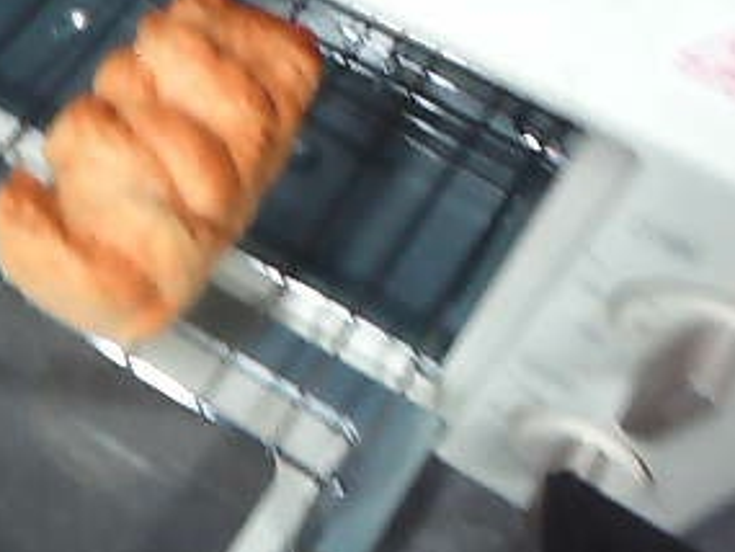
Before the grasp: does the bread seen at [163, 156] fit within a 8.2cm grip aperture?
Yes.
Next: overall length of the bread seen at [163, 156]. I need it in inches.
Around 4.0in long.
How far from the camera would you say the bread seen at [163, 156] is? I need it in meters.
0.295m.
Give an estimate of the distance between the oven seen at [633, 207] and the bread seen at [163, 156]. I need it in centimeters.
Around 11.8cm, point to point.
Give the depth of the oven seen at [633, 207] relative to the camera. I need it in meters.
The depth is 0.223m.
